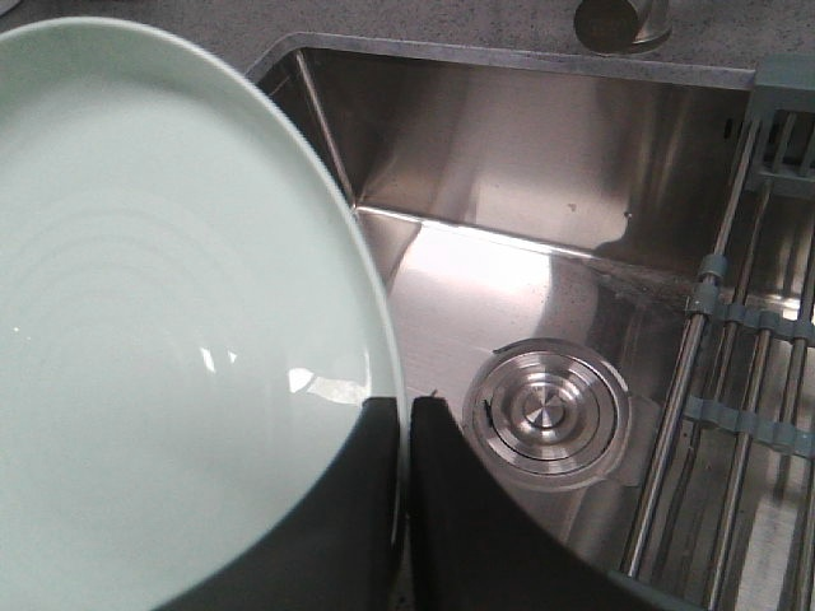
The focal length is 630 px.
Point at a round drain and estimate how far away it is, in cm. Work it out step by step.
Pixel: (548, 404)
Opposite edges: (481, 374), (615, 438)
Size in pixels = sqrt((615 - 481)^2 + (438 - 374)^2) = 148 px
Physical size ≈ 12.5 cm
Distance from the camera = focal length * physical size / size in pixels = 630 * 12.5 / 148 = 53.2 cm
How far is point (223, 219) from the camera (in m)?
0.166
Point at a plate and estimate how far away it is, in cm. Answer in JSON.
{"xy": [196, 336], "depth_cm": 16.1}
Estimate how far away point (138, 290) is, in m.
0.167
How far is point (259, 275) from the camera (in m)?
0.161
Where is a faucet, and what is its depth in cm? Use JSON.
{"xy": [613, 26], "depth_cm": 40.9}
